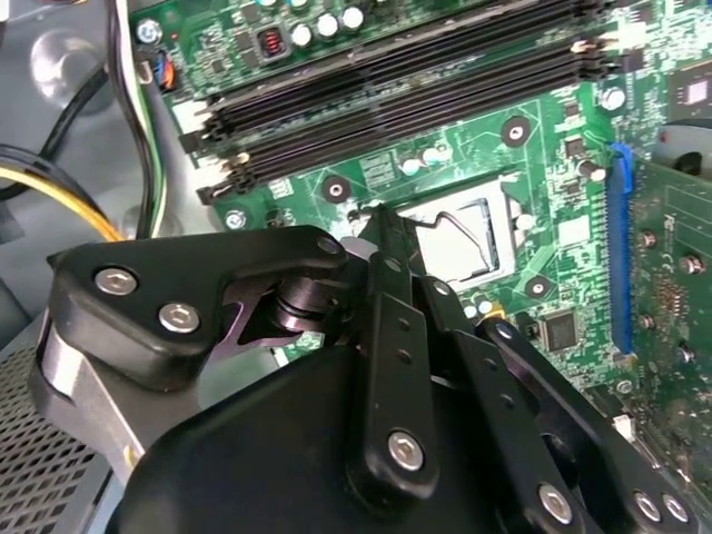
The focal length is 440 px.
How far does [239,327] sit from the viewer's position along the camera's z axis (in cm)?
9.9

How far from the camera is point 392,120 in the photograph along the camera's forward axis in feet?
0.541

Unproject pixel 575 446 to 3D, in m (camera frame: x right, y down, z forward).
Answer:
(0.048, 0.040, 0.096)

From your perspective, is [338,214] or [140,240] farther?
[338,214]

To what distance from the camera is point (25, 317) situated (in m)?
0.207

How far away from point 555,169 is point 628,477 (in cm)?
13.1

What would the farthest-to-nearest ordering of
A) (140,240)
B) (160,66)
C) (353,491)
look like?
(160,66)
(140,240)
(353,491)

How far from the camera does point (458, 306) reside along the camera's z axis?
124 millimetres

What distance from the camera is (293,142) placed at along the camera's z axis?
0.167 metres

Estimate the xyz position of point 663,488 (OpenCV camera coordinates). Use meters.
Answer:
(0.061, 0.045, 0.087)

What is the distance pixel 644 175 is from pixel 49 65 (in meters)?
0.226

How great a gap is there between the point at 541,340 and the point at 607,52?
0.439ft

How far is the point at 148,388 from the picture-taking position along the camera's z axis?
70 mm

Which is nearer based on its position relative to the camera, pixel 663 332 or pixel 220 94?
pixel 220 94

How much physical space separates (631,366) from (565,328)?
0.133 feet

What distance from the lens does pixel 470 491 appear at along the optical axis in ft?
0.230

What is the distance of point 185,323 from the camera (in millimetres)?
71

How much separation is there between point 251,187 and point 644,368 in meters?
0.197

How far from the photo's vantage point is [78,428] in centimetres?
7.6

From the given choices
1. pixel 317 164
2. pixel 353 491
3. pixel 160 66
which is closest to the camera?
pixel 353 491

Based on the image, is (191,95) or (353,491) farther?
(191,95)

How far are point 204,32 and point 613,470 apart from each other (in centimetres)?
17.2

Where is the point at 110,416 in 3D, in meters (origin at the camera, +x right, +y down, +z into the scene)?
(-0.037, 0.023, 0.066)
